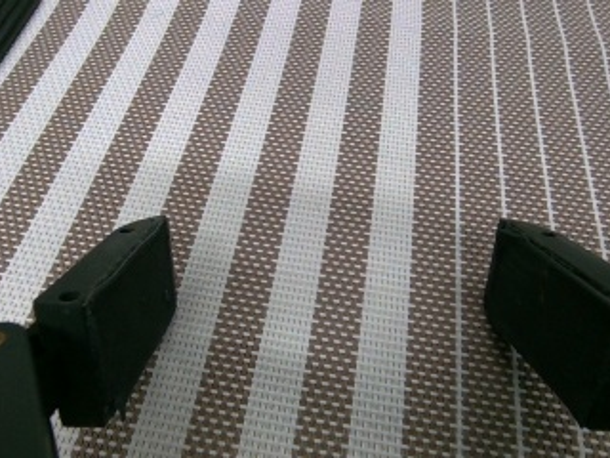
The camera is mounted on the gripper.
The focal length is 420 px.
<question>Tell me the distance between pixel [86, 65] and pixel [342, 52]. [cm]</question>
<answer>They're about 8.8 centimetres apart.</answer>
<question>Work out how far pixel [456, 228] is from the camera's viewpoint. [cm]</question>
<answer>It's 11.3 centimetres away.</answer>
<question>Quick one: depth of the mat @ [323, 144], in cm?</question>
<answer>I'd estimate 12.5 centimetres.</answer>
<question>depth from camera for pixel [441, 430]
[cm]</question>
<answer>Estimated at 9.0 centimetres.</answer>
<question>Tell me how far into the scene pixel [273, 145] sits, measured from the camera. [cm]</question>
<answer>I'd say 12.5 centimetres.</answer>
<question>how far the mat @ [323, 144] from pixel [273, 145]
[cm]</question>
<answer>About 1.5 centimetres, straight-line.</answer>
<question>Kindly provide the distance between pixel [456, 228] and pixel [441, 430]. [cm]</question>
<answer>5.1 centimetres</answer>
